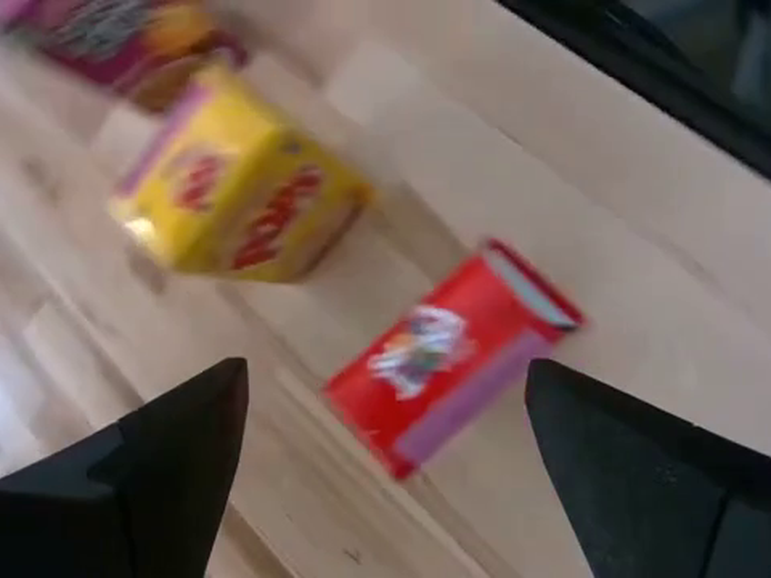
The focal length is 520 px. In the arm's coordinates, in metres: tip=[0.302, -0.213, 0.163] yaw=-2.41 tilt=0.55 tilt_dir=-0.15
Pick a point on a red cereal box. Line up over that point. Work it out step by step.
Red cereal box: pixel (456, 352)
Spot straight below the gripper: (440, 368)
Error right in the image ≈ 0.005 m
Error up in the image ≈ 0.005 m
Image right, in the arm's axes = (cos(yaw), sin(yaw)) = (cos(-2.41), sin(-2.41)) = (-0.744, -0.668)
Image up, in the arm's axes = (-sin(yaw), cos(yaw)) = (0.668, -0.744)
Move = error right × image right + error up × image up = 0.005 × (-0.744, -0.668) + 0.005 × (0.668, -0.744) = (0.000, -0.007) m
Goal = tip + move = (0.302, -0.213) + (0.000, -0.007) = (0.302, -0.220) m
Distance to move = √(0.000² + (-0.007)²) = 0.007 m
Lined up already (within 0.02 m)? 0.007 < 0.02, so yes
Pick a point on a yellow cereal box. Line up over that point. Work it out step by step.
Yellow cereal box: pixel (238, 201)
Spot straight below the gripper: (440, 368)
Error right in the image ≈ -0.075 m
Error up in the image ≈ 0.058 m
Image right, in the arm's axes = (cos(yaw), sin(yaw)) = (cos(-2.41), sin(-2.41)) = (-0.744, -0.668)
Image up, in the arm's axes = (-sin(yaw), cos(yaw)) = (0.668, -0.744)
Move = error right × image right + error up × image up = -0.075 × (-0.744, -0.668) + 0.058 × (0.668, -0.744) = (0.095, 0.007) m
Goal = tip + move = (0.302, -0.213) + (0.095, 0.007) = (0.397, -0.206) m
Distance to move = √(0.095² + 0.007²) = 0.095 m
Lined up already (within 0.02 m)? 0.095 ≥ 0.02, so no
